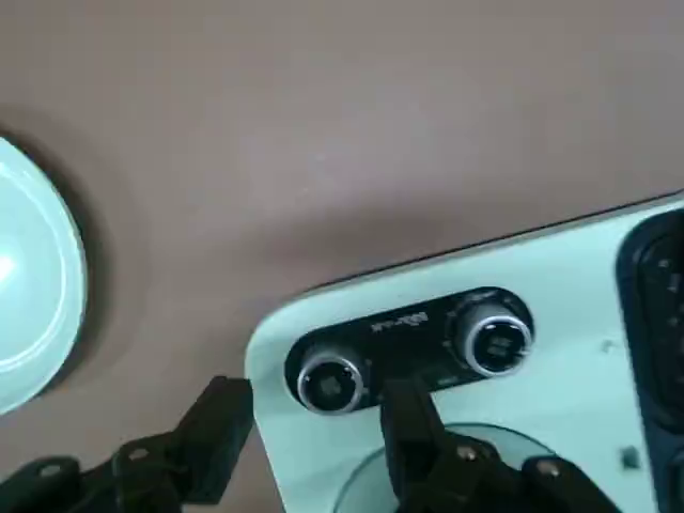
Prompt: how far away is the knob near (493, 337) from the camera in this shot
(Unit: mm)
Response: approximately 197 mm

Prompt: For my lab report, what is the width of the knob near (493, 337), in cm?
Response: approximately 3.6 cm

